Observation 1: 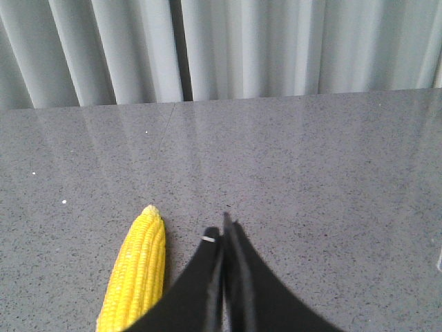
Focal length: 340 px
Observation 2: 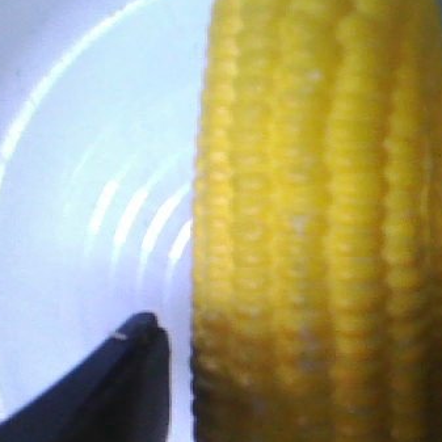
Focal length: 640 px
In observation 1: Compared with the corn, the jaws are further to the right in the image.
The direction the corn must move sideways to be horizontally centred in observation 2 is left.
